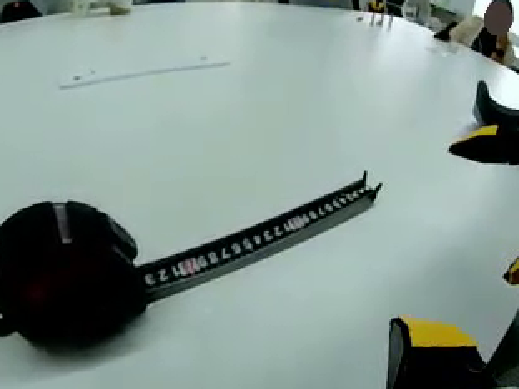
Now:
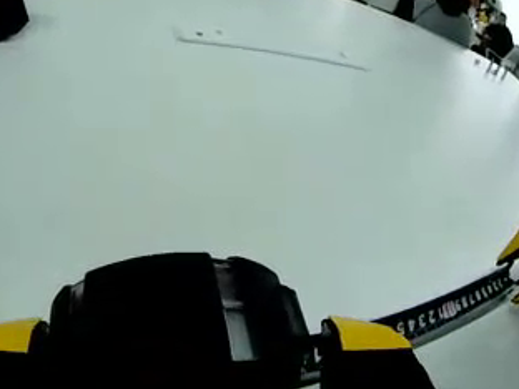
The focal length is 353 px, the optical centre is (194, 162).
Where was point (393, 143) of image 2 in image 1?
[248, 117]
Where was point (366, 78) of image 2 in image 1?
[228, 71]
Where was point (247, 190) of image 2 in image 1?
[119, 183]
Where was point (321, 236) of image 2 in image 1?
[179, 200]
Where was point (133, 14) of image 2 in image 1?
[25, 74]
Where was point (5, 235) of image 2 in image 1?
out of view
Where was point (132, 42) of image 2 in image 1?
[26, 99]
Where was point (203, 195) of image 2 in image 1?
[88, 194]
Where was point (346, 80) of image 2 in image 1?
[208, 78]
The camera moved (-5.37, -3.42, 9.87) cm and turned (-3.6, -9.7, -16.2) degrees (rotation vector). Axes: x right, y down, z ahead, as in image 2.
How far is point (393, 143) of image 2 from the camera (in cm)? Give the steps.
Same point in image 1: (248, 117)
Lens distortion: too large to triangulate
Depth by eye ≈ 34.6 cm
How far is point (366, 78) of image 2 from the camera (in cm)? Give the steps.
Same point in image 1: (228, 71)
Lens distortion: too large to triangulate
Depth by eye ≈ 48.5 cm
